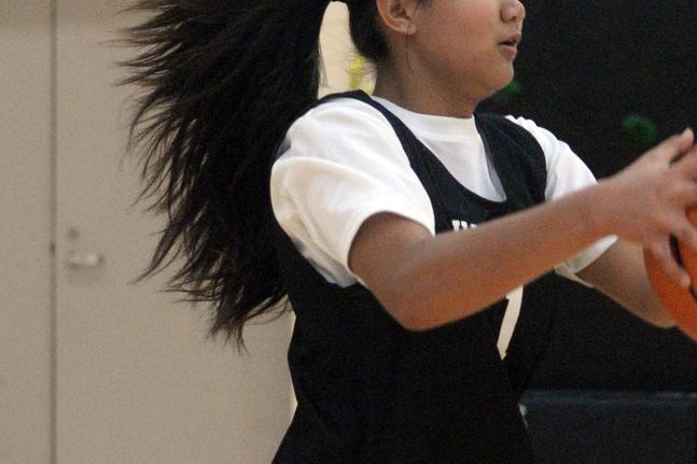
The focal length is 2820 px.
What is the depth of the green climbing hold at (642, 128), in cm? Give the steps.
Opposite edges: (623, 118), (657, 140)
Actual span: about 14.1 cm
Span in pixels = sqrt((657 - 623)^2 + (140 - 118)^2) = 40 px
Depth = focal length * actual span / span in pixels = 2820 * 14.1 / 40 = 994.0 cm
